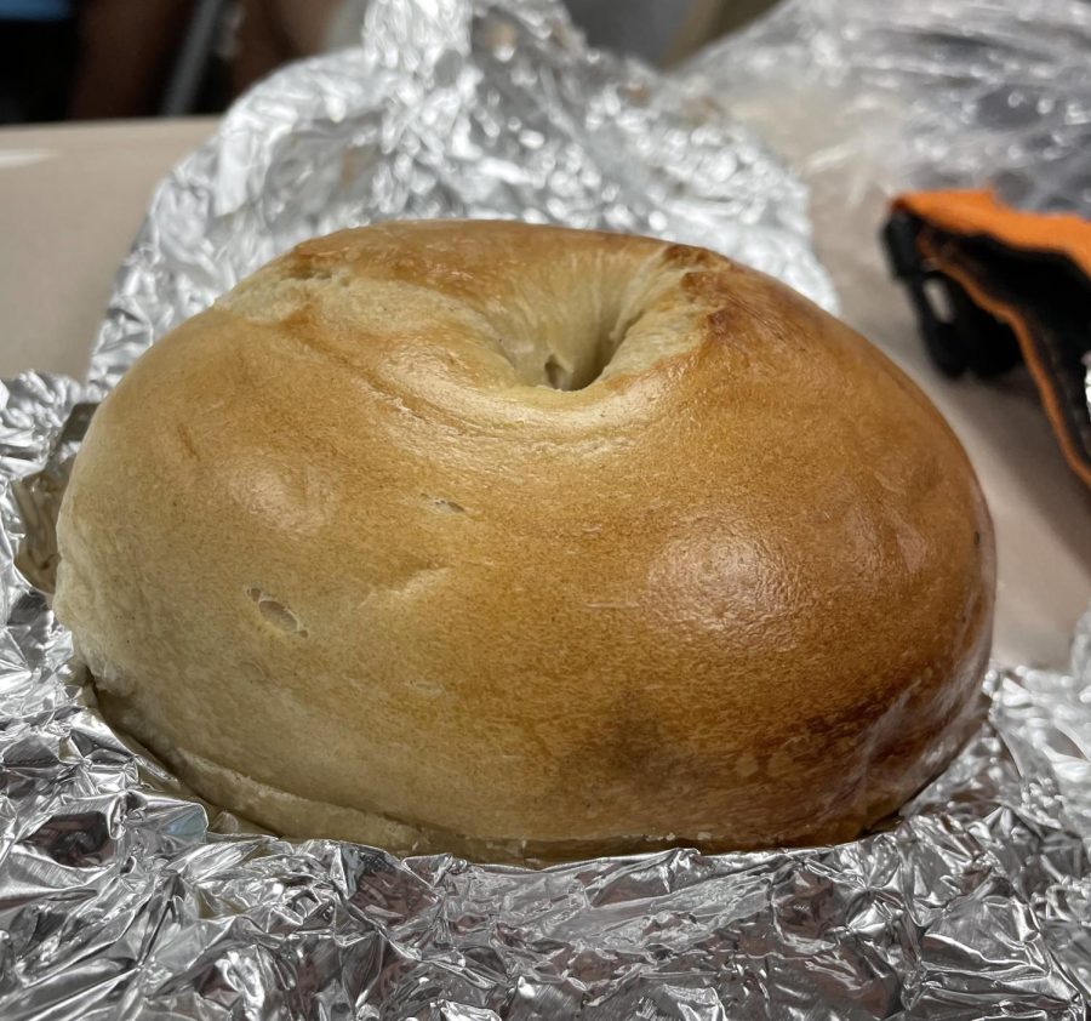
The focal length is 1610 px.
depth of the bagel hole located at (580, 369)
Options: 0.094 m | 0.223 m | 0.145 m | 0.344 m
0.223 m

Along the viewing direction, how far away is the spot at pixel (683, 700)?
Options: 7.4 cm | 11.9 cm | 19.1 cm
19.1 cm

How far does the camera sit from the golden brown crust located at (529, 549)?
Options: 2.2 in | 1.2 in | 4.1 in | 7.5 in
7.5 in

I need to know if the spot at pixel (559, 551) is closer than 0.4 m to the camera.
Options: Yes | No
Yes

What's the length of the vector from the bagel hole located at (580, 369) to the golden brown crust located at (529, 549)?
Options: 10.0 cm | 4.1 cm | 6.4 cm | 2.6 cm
4.1 cm

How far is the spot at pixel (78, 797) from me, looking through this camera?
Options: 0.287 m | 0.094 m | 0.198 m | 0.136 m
0.198 m

